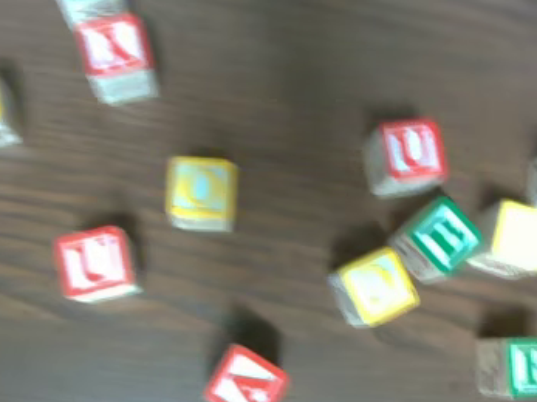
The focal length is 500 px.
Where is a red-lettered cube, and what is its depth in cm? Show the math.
Location: (93, 252)
Endpoints: (60, 273), (131, 257)
Size in the image = √((131 - 60)² + (273 - 257)²) = 73 px
Real size ≈ 3.4 cm
Depth = focal length · real size / size in the image = 500 · 3.4 / 73 = 23.3 cm
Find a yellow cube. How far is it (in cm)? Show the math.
Location: (200, 175)
Endpoints: (199, 230), (203, 157)
Size in the image = √((203 - 199)² + (230 - 157)²) = 73 px
Real size ≈ 3.7 cm
Depth = focal length · real size / size in the image = 500 · 3.7 / 73 = 25.3 cm
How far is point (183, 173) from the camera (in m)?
0.247
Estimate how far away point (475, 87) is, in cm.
29.8
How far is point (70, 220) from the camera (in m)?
0.271
